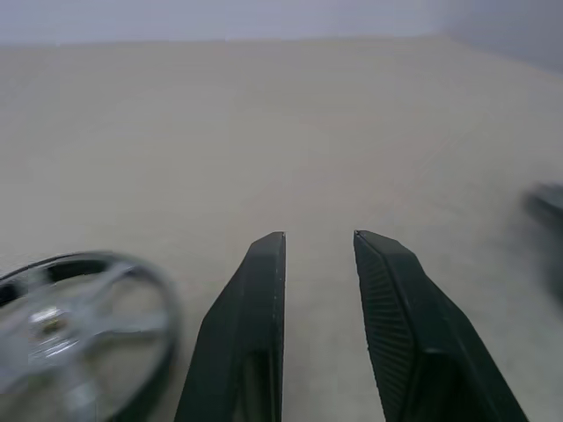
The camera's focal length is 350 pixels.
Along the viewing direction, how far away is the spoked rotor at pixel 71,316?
14.0 centimeters.
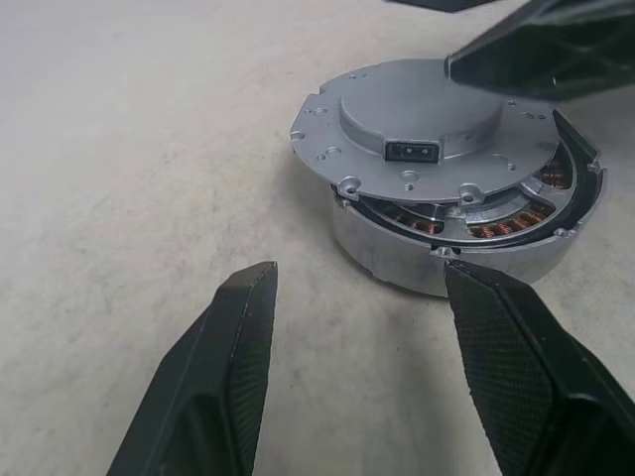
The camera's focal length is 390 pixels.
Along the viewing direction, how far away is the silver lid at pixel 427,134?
11.6 centimeters.
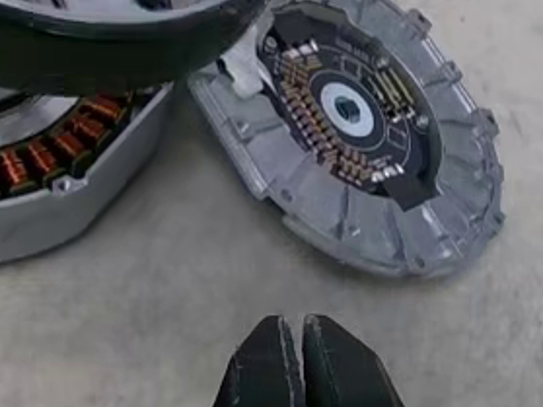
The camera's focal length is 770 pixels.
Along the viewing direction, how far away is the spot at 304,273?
16.3 centimeters.
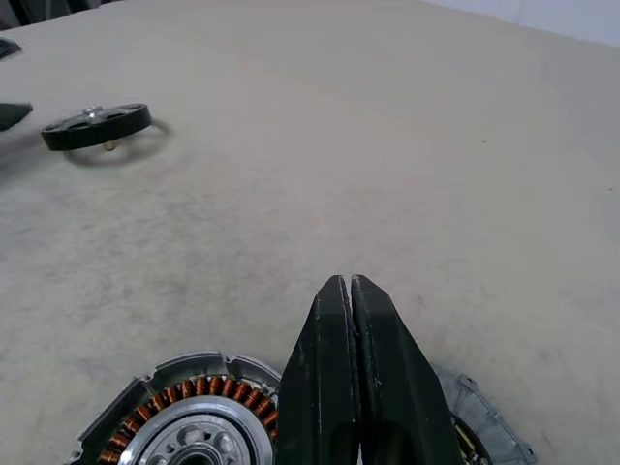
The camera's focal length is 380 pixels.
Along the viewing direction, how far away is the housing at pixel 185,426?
14.0 centimeters.
